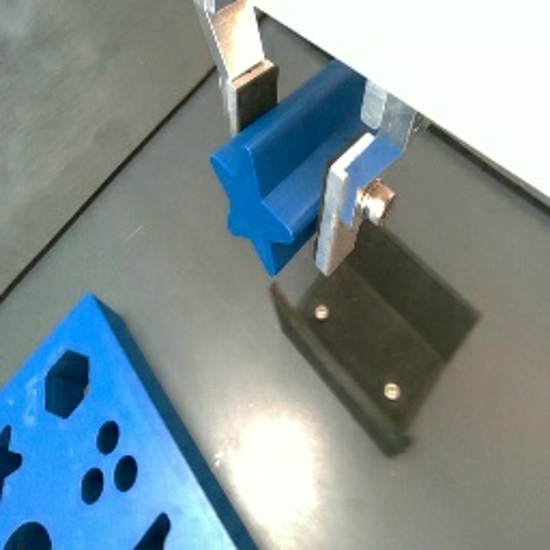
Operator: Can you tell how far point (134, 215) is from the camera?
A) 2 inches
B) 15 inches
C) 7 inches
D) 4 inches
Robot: B)
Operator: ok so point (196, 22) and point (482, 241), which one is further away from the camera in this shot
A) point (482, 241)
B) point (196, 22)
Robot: B)
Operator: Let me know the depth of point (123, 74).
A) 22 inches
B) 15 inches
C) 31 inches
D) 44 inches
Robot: B)
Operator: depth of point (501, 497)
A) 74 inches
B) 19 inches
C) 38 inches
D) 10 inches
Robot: D)
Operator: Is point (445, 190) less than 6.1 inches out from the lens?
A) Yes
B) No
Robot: B)
